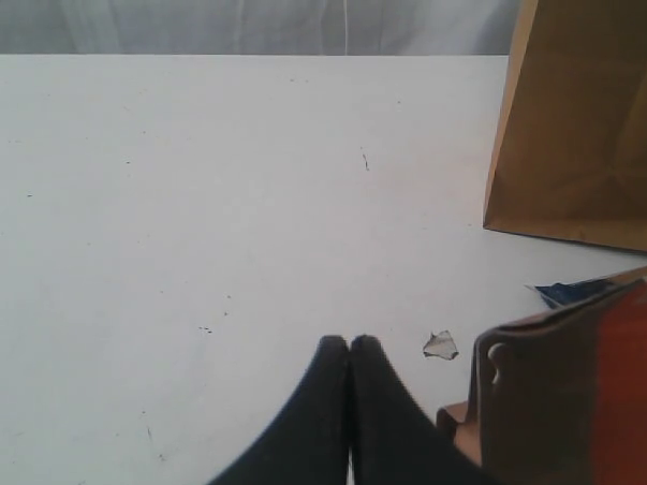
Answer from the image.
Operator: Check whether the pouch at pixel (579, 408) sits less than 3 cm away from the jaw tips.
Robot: no
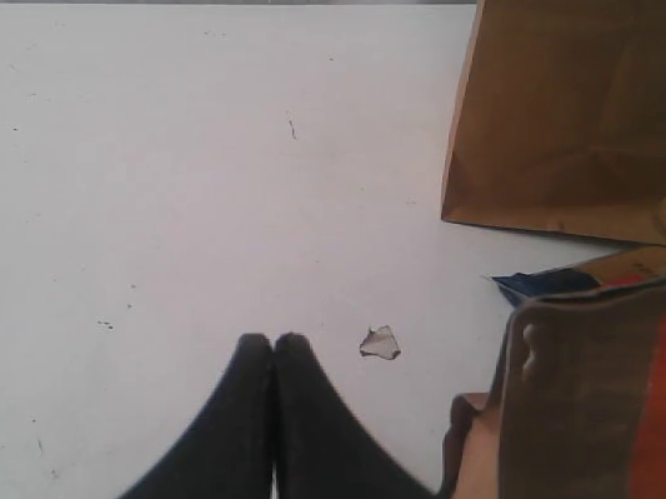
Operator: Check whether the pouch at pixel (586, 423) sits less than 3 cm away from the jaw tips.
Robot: no
